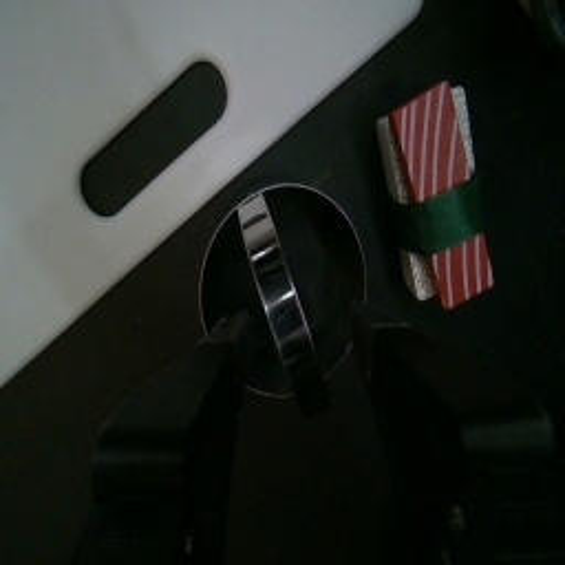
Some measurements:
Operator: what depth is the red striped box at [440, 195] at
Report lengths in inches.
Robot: 6.2 in
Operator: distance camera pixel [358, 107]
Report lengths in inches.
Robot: 6.8 in
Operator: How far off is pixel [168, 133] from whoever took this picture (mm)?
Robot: 163 mm
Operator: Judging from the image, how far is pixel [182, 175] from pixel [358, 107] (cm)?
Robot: 9.1 cm
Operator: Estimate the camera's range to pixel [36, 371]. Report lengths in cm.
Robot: 17.5 cm
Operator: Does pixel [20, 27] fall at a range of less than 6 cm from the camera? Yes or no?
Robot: no
